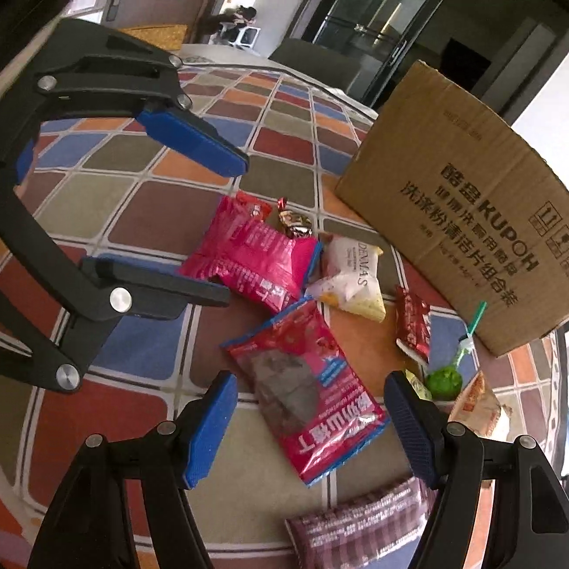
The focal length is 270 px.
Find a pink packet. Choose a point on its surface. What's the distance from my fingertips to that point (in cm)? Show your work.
Where the fingertips would meet: pixel (313, 375), depth ≈ 12.9 cm
Pink packet: pixel (264, 265), depth ≈ 13.3 cm
Ahead = object depth - fingertip depth = 13.3 - 12.9 = 0.4 cm
Right of the fingertips ≈ -2.5 cm
Down from the fingertips ≈ -5.4 cm
Straight-line distance = √(ahead² + right² + down²) = √(0.4² + (-2.5)² + (-5.4)²) = 6.0 cm
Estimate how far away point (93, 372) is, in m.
0.094
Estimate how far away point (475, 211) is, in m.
0.165
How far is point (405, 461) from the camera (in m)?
0.132
